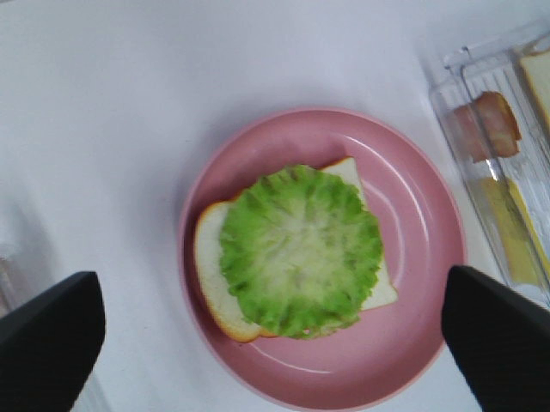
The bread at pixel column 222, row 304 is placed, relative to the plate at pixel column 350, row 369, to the left in this shot.
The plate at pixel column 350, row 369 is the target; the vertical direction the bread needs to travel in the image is down.
